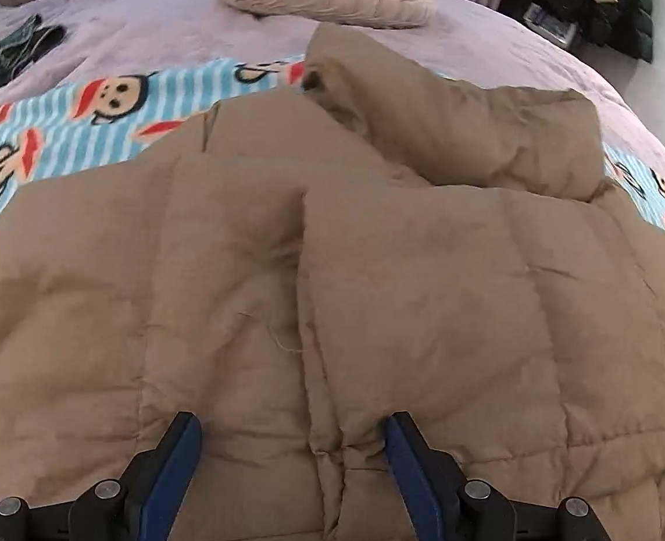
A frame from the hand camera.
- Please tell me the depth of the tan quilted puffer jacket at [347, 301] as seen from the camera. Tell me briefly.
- Close to 118 mm.
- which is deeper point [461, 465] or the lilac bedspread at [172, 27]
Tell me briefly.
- I'd go with the lilac bedspread at [172, 27].
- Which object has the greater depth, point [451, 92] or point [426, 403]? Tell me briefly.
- My answer is point [451, 92].
